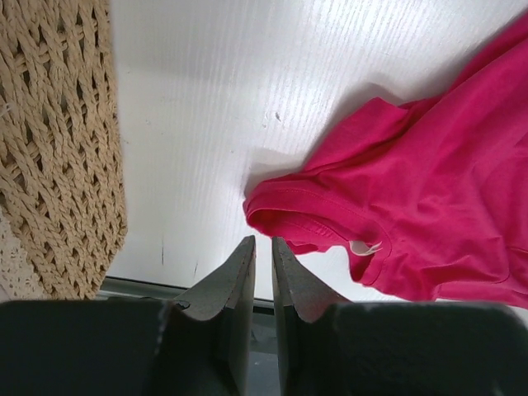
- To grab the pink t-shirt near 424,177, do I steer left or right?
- right
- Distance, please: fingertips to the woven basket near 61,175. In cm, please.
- 12.7 cm
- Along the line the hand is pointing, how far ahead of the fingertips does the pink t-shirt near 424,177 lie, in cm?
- 10.8 cm
